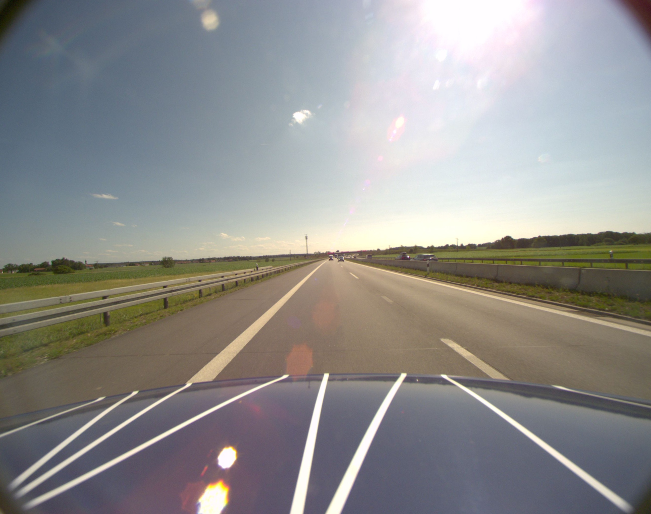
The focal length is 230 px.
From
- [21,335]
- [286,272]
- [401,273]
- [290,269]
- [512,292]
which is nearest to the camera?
[21,335]

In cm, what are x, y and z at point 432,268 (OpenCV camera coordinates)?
(816, 70, 1772)

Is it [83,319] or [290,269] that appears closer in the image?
[83,319]

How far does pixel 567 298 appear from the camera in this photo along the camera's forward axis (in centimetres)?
720

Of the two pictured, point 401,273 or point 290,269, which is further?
point 290,269

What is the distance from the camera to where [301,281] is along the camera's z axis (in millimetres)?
15620

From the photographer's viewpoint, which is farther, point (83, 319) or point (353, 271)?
point (353, 271)

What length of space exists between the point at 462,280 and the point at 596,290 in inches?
232

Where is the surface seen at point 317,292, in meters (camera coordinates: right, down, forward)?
(-0.45, 1.53, 10.70)

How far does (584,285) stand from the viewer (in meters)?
7.17

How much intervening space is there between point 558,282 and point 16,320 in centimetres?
1432

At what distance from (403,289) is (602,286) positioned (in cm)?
611

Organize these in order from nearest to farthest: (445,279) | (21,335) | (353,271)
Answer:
(21,335) < (445,279) < (353,271)

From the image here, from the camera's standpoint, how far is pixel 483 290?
32.7 ft

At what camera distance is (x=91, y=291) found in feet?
129

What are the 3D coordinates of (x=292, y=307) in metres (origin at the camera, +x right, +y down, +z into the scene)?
(-1.14, 1.60, 7.64)

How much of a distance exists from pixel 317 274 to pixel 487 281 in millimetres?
13236

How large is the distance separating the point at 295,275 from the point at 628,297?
61.2 feet

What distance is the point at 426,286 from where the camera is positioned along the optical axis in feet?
38.7

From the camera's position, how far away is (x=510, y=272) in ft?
33.2

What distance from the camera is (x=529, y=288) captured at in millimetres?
8836

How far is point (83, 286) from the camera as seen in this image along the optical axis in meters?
45.9

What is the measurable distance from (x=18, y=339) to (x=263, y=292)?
24.5 ft
